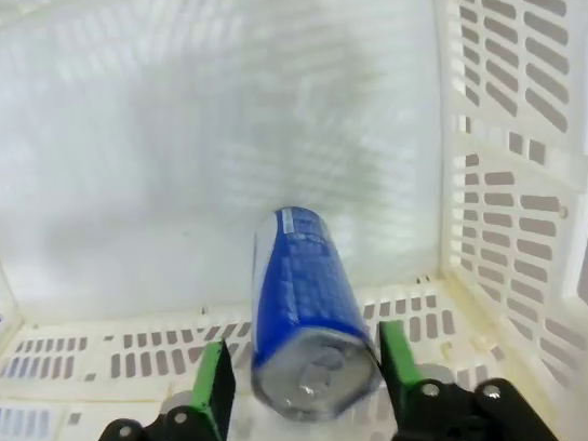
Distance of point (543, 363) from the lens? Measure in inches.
Approximately 6.6 in.
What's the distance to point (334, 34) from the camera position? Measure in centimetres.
Approximately 21.6 cm.
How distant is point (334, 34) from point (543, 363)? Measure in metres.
Approximately 0.220 m.
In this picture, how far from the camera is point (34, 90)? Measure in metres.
Approximately 0.203 m.
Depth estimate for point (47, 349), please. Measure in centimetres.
Approximately 23.6 cm.
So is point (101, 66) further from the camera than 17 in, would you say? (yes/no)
No.
